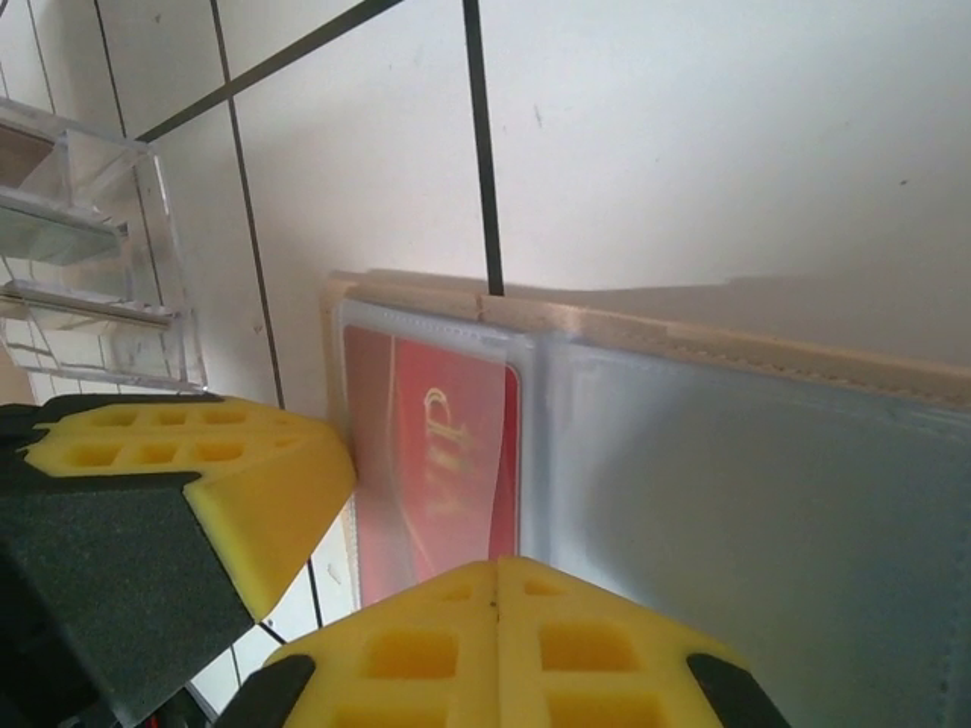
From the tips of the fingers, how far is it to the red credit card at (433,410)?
Around 4.3 centimeters
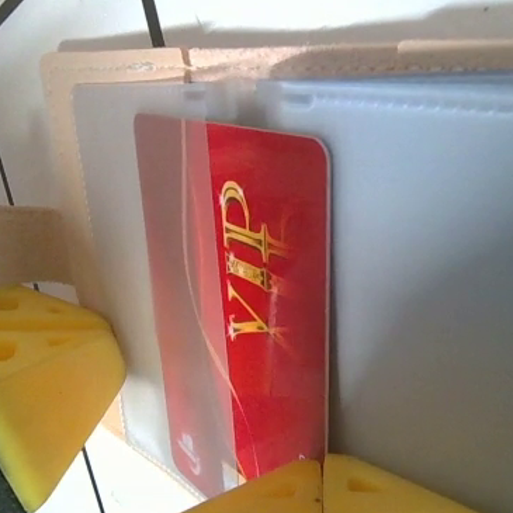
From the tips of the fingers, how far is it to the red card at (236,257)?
Around 4.2 centimeters
